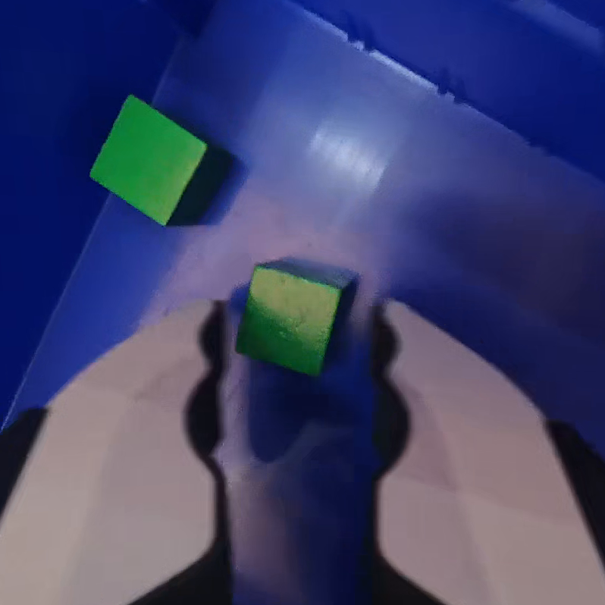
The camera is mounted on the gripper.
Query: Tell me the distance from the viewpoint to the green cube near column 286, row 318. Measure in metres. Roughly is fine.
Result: 0.13
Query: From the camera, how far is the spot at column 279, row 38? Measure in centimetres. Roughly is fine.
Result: 15
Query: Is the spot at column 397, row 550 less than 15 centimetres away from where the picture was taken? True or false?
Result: True
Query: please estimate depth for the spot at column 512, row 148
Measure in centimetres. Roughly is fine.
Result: 14
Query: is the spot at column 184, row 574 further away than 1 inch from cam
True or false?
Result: True
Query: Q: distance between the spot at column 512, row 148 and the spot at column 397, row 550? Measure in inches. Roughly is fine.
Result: 4
